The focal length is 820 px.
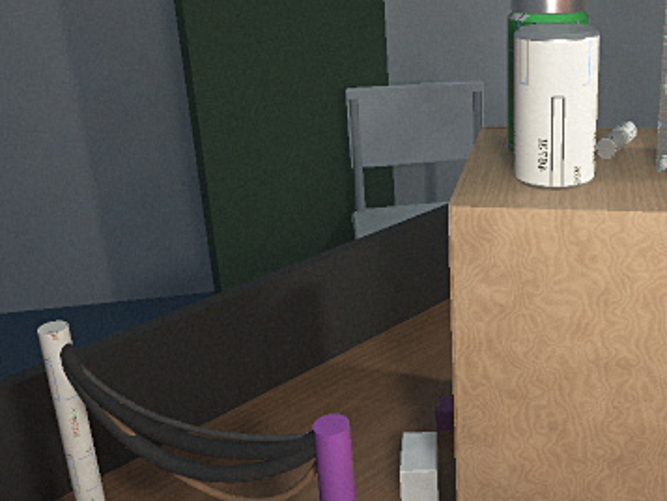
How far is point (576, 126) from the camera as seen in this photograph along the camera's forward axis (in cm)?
60.5

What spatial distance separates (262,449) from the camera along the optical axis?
61.9cm

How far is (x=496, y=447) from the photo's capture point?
687 mm

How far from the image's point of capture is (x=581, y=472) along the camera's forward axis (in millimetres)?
674

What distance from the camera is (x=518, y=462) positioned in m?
0.687

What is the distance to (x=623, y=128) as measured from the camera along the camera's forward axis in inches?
28.15

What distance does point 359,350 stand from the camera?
3.757 feet

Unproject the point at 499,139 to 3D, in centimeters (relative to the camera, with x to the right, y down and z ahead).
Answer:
(15.8, -10.6, 77.1)

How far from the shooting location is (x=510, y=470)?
27.23 inches

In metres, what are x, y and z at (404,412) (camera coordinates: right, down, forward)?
(0.087, 0.193, 1.000)

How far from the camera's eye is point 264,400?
1.057m
